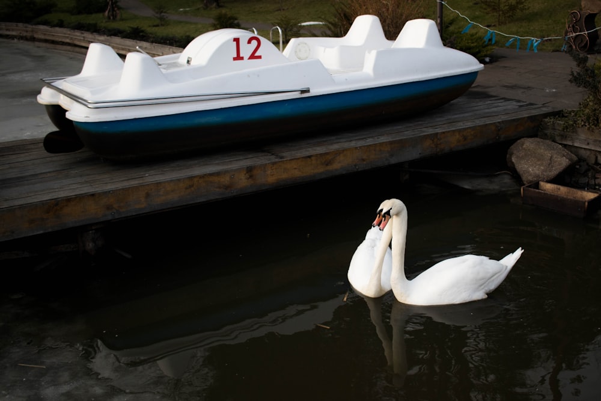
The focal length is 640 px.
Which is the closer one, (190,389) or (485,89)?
(190,389)

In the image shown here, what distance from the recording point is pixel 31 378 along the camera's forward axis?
4074mm

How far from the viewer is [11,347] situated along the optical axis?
4406 mm

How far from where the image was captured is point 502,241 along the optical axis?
586cm

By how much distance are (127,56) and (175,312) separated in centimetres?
243

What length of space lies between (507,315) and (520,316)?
91 millimetres

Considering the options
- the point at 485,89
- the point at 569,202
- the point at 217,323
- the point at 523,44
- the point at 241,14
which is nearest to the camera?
the point at 217,323

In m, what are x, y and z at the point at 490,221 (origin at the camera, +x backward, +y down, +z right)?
(-6.31, 0.21, 1.86)

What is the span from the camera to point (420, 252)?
18.8 ft

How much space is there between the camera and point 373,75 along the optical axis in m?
6.73

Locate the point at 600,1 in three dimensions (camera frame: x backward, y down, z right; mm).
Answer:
(-12453, -3860, 5814)

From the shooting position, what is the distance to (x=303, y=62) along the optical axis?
6.36 metres

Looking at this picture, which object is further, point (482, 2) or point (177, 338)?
point (482, 2)

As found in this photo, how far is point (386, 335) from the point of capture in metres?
4.52

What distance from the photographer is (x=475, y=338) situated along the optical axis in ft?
14.5

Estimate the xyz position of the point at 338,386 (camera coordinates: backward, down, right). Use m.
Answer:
(-3.97, 1.15, 0.24)

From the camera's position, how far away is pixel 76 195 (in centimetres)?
505

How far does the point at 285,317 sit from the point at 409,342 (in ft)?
3.15

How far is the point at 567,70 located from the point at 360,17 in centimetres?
387

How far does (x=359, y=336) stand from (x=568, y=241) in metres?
2.46

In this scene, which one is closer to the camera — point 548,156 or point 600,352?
point 600,352

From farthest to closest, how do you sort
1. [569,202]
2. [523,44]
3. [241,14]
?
1. [241,14]
2. [523,44]
3. [569,202]

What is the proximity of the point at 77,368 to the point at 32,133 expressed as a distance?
477 cm
